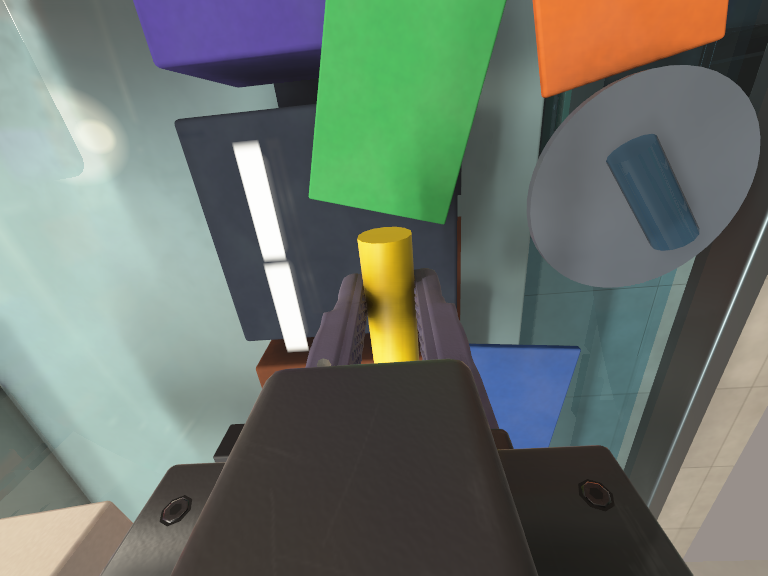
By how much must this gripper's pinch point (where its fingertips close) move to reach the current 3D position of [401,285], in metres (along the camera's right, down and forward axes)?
(0.004, 0.000, -0.025)

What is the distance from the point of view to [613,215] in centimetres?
19.3

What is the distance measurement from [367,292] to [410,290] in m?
0.019

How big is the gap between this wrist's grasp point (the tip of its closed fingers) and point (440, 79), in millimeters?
117

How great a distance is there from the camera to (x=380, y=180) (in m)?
0.205

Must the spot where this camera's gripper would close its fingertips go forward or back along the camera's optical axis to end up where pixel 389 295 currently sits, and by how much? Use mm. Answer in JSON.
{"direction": "back", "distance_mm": 24}

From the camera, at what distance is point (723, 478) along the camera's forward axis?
161.3 cm

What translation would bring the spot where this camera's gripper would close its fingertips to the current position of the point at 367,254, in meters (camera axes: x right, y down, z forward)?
(-0.010, -0.013, -0.029)

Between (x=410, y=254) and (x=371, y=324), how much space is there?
0.128ft

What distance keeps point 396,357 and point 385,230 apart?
6.0cm

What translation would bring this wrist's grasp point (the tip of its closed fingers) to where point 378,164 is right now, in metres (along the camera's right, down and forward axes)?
(-0.007, -0.074, 0.033)

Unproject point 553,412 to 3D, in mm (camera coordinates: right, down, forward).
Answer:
(145, 106, 283)

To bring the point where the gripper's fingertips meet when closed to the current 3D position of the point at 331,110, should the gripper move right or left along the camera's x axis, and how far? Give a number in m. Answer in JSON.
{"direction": "left", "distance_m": 0.033}

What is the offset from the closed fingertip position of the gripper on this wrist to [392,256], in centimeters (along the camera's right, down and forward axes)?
(0.0, -1.2, -3.1)

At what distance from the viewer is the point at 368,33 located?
0.173 metres

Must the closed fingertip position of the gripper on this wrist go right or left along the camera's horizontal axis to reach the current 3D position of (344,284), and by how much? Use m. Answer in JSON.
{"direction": "left", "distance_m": 0.022}

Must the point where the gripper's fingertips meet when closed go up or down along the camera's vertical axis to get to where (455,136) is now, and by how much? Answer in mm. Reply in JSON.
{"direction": "up", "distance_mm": 87}

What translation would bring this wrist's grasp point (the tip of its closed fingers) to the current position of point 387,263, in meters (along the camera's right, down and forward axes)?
(-0.002, -0.009, -0.031)

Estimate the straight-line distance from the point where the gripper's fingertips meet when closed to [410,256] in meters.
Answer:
0.029

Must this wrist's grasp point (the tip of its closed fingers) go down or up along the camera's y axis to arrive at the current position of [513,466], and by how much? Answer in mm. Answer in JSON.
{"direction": "down", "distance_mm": 31}
